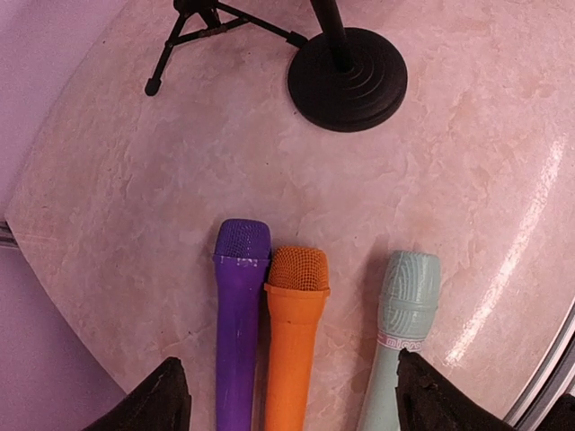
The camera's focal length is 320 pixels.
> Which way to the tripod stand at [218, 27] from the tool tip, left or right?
Left
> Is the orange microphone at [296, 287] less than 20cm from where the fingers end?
Yes
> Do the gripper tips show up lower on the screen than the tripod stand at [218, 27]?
Yes
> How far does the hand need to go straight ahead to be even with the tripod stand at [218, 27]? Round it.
31cm
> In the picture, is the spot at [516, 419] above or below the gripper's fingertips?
Below
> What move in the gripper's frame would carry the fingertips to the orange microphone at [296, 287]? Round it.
1cm to the right, 5cm down, 11cm forward
